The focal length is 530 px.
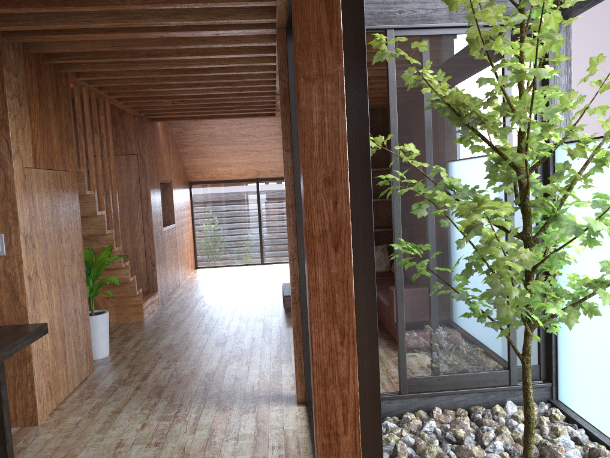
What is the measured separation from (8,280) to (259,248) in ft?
21.4

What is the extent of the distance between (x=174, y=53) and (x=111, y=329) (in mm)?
3069

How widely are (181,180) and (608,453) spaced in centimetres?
720

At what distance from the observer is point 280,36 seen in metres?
3.17

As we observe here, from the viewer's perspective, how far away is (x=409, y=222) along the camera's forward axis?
331 centimetres

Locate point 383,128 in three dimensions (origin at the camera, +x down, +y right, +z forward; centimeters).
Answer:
(-132, 103, 699)

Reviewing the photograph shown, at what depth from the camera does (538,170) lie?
3.36 meters

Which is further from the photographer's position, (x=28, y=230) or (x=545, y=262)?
(x=28, y=230)

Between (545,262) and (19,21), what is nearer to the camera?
(545,262)

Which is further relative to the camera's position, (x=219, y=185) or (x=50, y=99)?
(x=219, y=185)

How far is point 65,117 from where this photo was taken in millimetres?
3944

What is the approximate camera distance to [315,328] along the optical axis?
1173 millimetres

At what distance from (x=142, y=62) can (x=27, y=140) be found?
42.3 inches

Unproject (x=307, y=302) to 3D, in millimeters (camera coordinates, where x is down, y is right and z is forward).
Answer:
(170, 7, 1233)

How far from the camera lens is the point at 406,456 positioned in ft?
9.33

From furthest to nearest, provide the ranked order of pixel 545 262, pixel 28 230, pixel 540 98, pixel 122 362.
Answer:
pixel 122 362 → pixel 28 230 → pixel 545 262 → pixel 540 98

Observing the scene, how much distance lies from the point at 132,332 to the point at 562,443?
398 cm

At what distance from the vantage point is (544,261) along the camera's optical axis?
243 centimetres

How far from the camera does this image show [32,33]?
3085 mm

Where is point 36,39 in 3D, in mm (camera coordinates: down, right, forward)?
(-1108, -1571, 3145)

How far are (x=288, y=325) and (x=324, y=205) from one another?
4232 mm

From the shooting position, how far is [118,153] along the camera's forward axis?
6.41m

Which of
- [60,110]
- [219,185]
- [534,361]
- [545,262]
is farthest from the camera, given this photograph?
[219,185]
